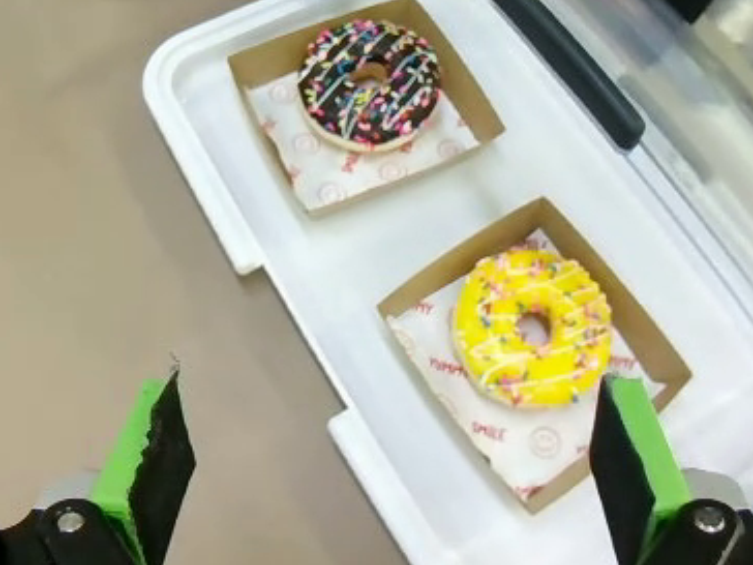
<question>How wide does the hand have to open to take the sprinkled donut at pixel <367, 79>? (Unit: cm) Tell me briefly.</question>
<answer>Probably around 9.0 cm.</answer>
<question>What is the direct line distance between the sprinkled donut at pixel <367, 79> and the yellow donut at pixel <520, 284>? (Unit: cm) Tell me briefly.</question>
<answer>I'd say 16.4 cm.</answer>
